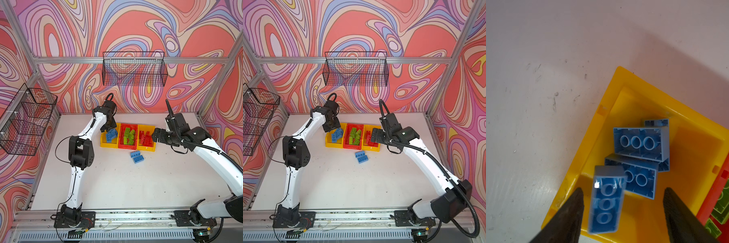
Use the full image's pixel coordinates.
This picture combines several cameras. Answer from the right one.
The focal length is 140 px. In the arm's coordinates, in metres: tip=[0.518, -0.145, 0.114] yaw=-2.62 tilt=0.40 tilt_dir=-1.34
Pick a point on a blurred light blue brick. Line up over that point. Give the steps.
Blurred light blue brick: pixel (605, 202)
Going straight down, the gripper lands at: (619, 180)
Gap right in the picture: about -0.011 m
Gap up in the picture: about -0.018 m
Picture right, in the arm's axes = (cos(yaw), sin(yaw)) = (cos(-2.62), sin(-2.62)) = (-0.867, -0.498)
Picture up, in the arm's axes = (-sin(yaw), cos(yaw)) = (0.498, -0.867)
Move = gap right * picture right + gap up * picture up = -0.011 * (-0.867, -0.498) + (-0.018) * (0.498, -0.867) = (0.001, 0.021) m
Goal = tip + move = (0.518, -0.145) + (0.001, 0.021) = (0.519, -0.124) m
Distance to move = sqrt(0.001^2 + 0.021^2) = 0.021 m
Lined up before moving (within 0.02 m)? 0.021 >= 0.02, so no
